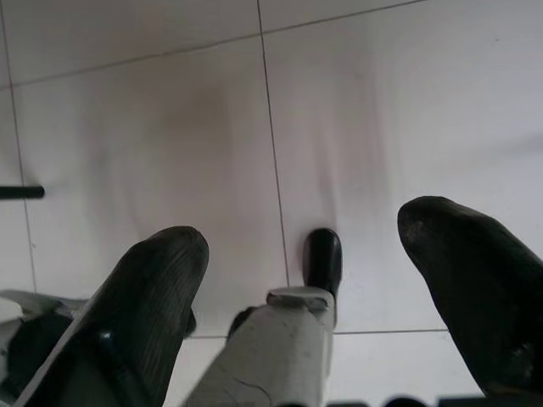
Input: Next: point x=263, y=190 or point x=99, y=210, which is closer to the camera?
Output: Point x=263, y=190
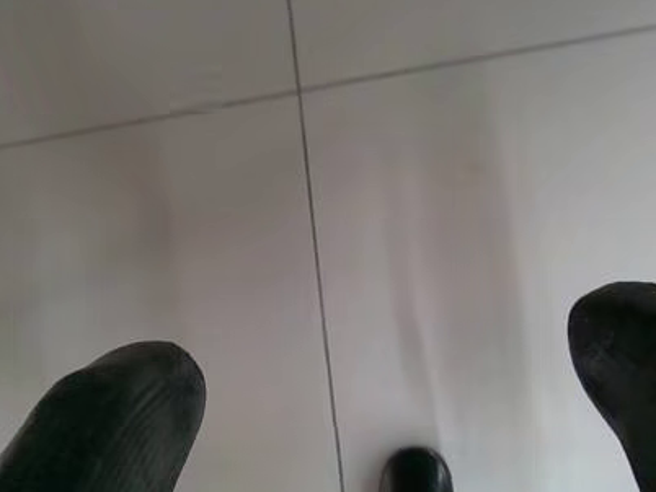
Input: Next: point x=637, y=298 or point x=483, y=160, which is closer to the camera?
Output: Point x=637, y=298
